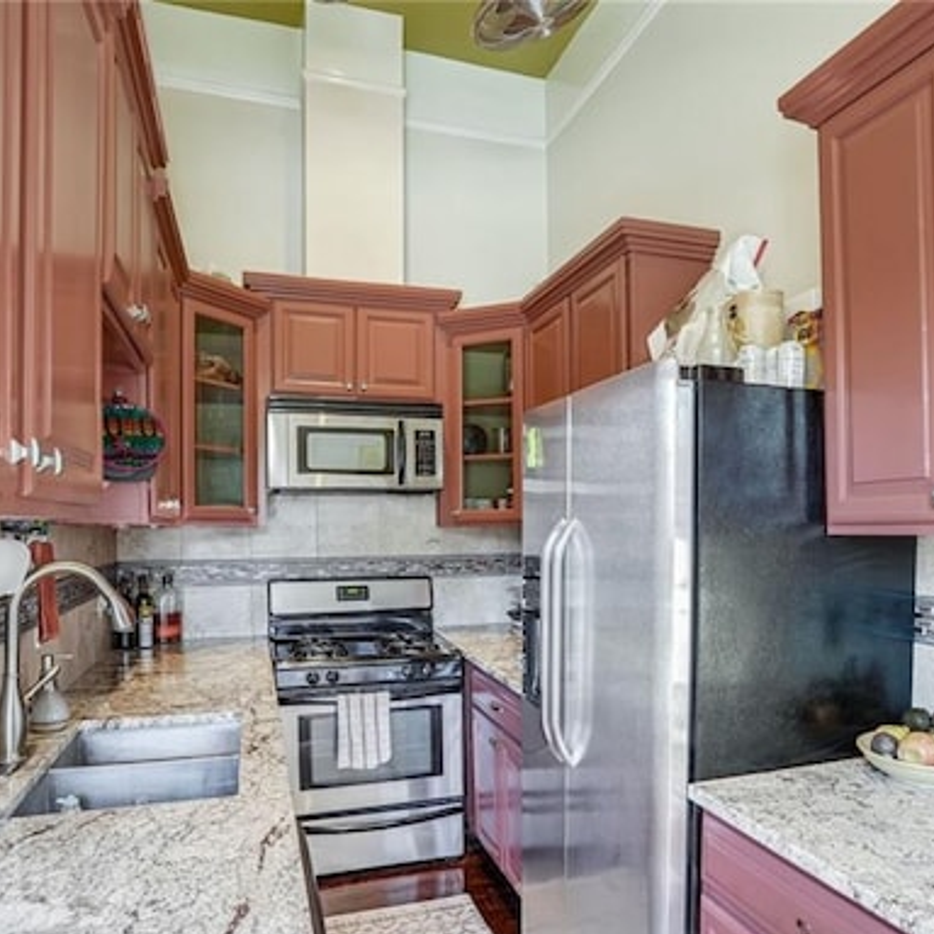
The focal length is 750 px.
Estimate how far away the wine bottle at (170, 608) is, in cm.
330.8
